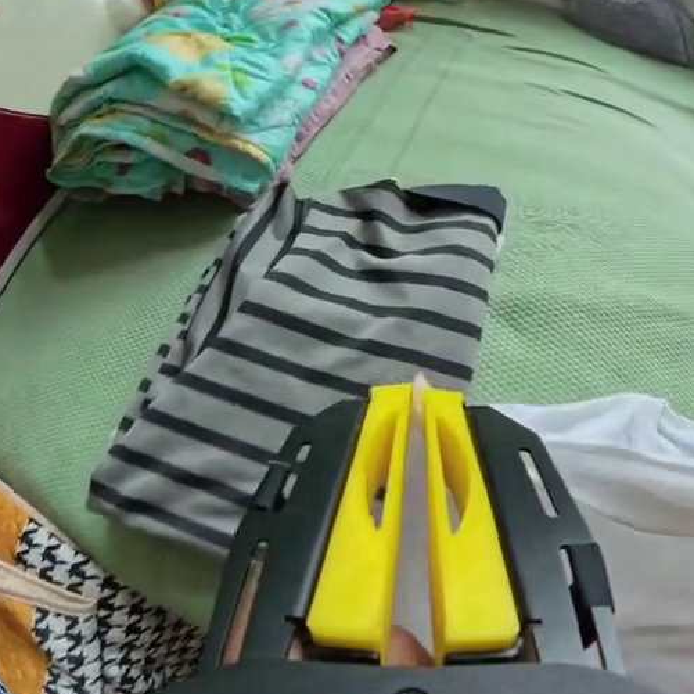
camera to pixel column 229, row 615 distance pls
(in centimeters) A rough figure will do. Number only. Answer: 6
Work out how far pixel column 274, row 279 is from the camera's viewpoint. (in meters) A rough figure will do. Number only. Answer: 0.39
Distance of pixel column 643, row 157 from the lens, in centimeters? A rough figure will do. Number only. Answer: 54
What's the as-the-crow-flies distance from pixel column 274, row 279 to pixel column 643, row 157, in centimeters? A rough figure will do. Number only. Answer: 68
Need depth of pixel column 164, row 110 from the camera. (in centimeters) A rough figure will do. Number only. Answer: 46
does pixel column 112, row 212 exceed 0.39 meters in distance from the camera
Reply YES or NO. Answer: YES.
